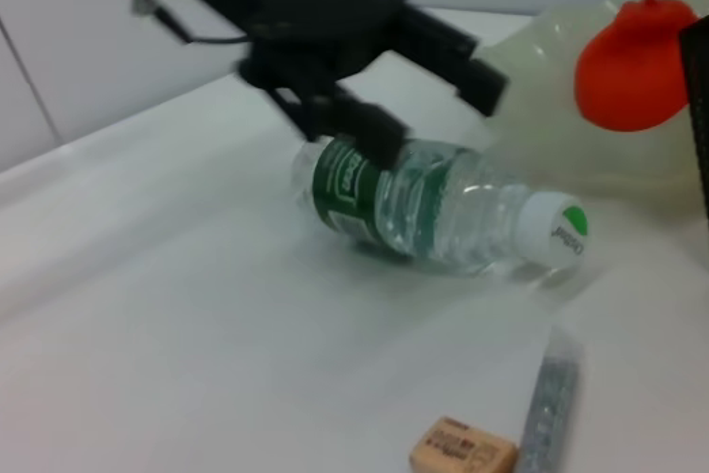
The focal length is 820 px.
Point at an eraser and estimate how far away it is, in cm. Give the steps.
Position in the image: (454, 447)
Edge pixels: (417, 445), (514, 445)
Span in the image = 514 − 417 = 97 px
Physical span ≈ 3.4 cm
Distance = focal length × physical span ÷ span in the image = 820 × 3.4 ÷ 97 = 28.7 cm
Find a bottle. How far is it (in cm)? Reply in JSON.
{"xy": [446, 209], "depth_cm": 37.7}
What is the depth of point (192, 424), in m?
0.360
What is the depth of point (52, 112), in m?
0.840
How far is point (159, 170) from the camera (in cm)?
68.2
